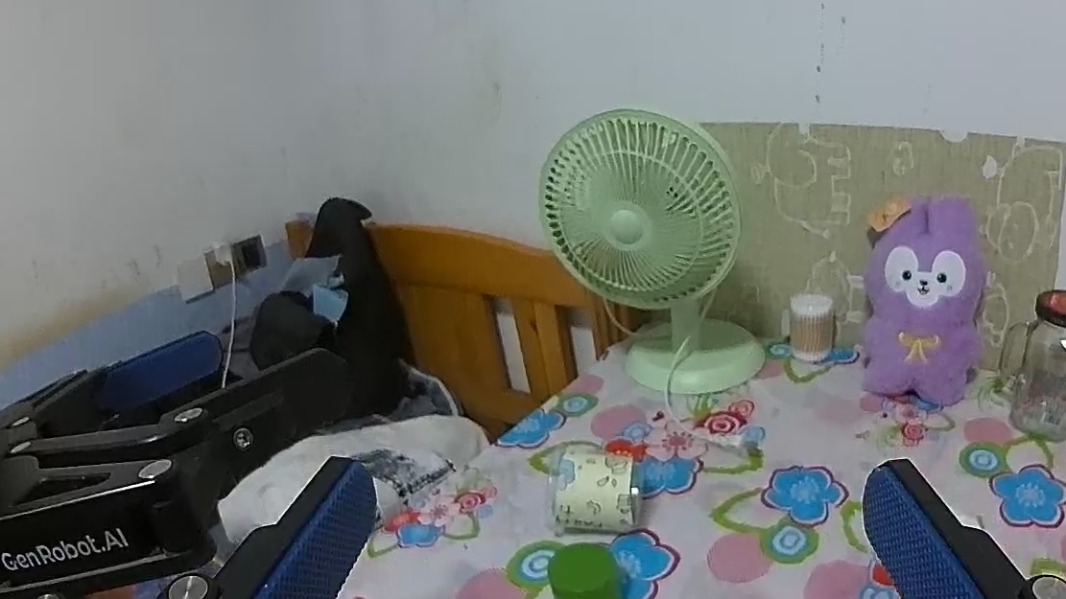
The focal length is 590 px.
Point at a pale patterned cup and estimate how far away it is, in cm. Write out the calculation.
Position in the image: (594, 488)
Endpoints: (554, 488), (639, 488)
Size in the image = 639 - 554 = 85 px
True size ≈ 6.8 cm
Depth = focal length × true size / size in the image = 590 × 6.8 / 85 = 47.2 cm
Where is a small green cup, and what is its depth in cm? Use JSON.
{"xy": [585, 585], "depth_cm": 37.2}
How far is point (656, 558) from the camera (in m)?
0.443
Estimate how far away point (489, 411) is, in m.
1.119
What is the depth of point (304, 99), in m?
1.163
